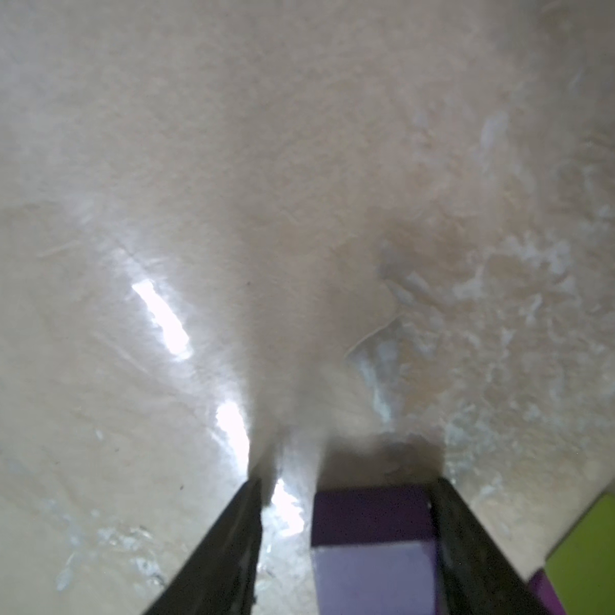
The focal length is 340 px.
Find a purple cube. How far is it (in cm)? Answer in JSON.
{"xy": [372, 534], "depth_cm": 8.0}
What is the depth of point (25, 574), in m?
0.10
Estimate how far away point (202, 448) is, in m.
0.09
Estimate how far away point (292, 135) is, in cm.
6.6
